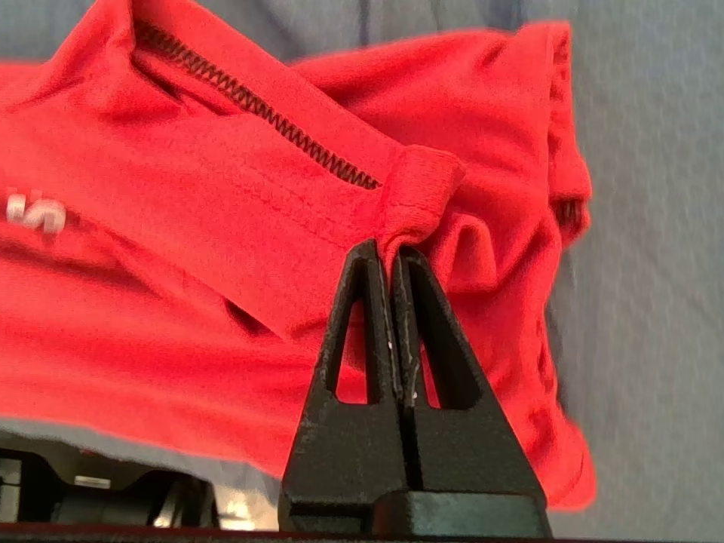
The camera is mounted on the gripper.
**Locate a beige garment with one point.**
I can't answer that: there isn't a beige garment in the photo.

**Check whether the camera can see a red garment.**
Yes

